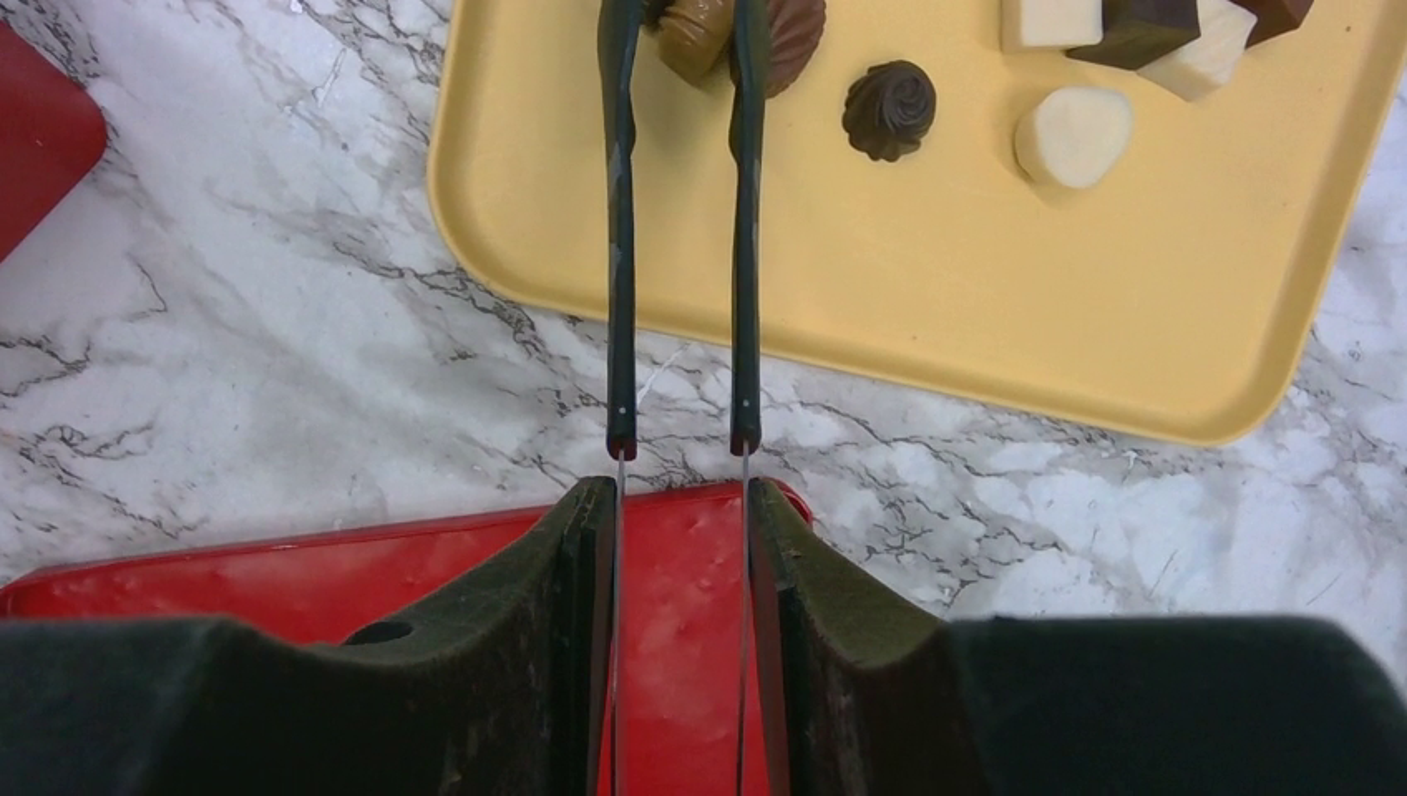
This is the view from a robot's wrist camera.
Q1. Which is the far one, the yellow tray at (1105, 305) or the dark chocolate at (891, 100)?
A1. the yellow tray

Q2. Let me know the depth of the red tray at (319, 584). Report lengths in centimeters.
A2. 22.7cm

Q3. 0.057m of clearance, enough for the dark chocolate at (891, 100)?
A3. yep

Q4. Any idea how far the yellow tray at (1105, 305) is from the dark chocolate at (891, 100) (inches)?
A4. 4.4in

